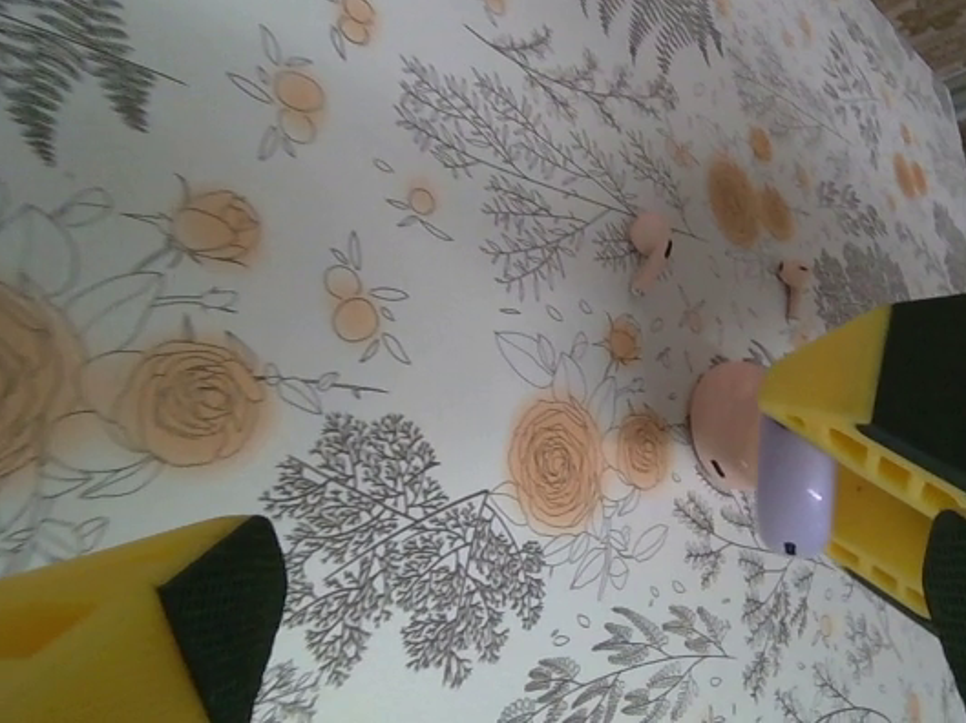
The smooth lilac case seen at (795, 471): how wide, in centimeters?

That'd be about 1.9 centimeters.

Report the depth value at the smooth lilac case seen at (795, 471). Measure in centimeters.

18.4 centimeters, roughly.

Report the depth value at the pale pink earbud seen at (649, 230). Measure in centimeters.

Roughly 27.2 centimeters from the viewpoint.

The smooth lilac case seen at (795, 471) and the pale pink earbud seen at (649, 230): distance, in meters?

Somewhere around 0.116 meters.

